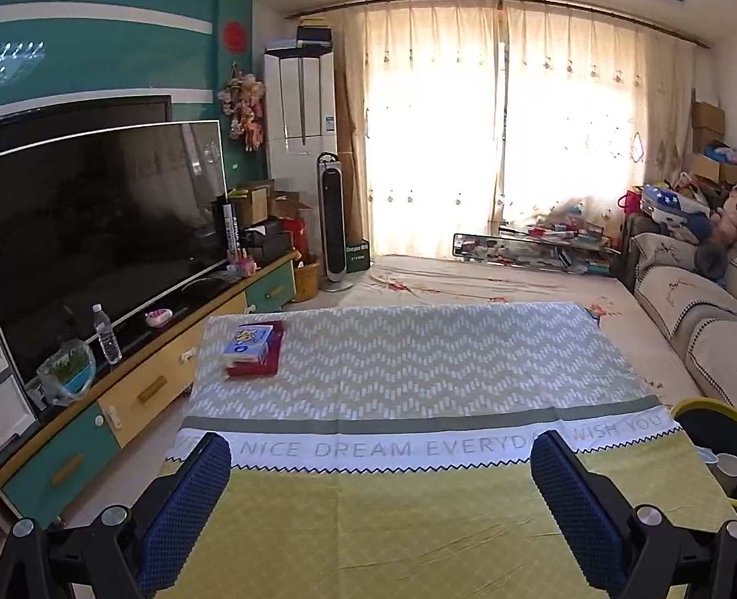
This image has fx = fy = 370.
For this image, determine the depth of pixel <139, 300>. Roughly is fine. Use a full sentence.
The camera is separated from pixel <139, 300> by 1.5 meters.
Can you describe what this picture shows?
It shows a cluttered living room with a TV on a long cabinet, bright curtains, a sofa piled with things, and a green and grey cloth in the foreground with a couple of small items on it.
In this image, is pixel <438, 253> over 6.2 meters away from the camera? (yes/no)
No.
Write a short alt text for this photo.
A living room with a patterned cloth spread out in front of a robot gripper, beside a large TV and a sofa.
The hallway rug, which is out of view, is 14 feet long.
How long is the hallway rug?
14 feet
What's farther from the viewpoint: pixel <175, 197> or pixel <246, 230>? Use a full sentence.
As for pixel <175, 197> and pixel <246, 230>, the farther away is pixel <246, 230>.
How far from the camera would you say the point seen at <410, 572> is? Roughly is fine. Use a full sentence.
The distance from the camera to the point seen at <410, 572> is 0.2 meters.
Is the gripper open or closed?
It's open.
